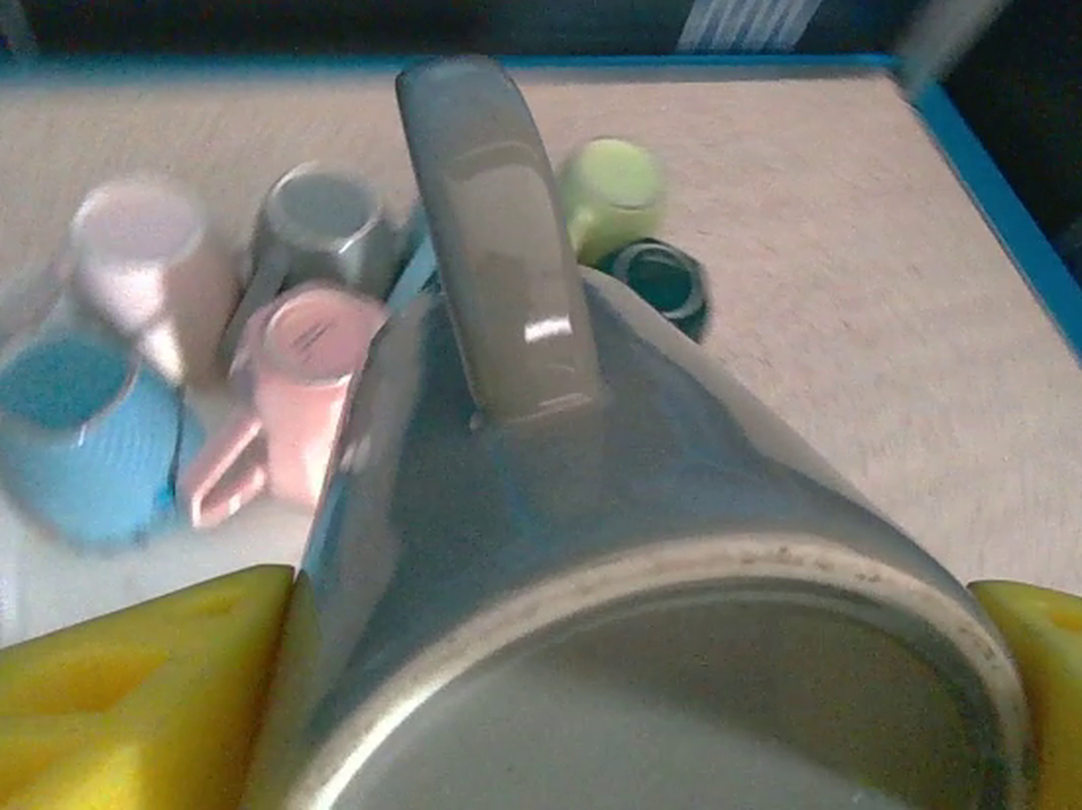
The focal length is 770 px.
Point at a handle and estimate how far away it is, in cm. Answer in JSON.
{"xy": [479, 156], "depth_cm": 7.6}
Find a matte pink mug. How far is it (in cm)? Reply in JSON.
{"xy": [300, 358], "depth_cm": 32.7}
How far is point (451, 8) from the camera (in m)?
0.583
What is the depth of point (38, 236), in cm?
43.3
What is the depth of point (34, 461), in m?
0.294
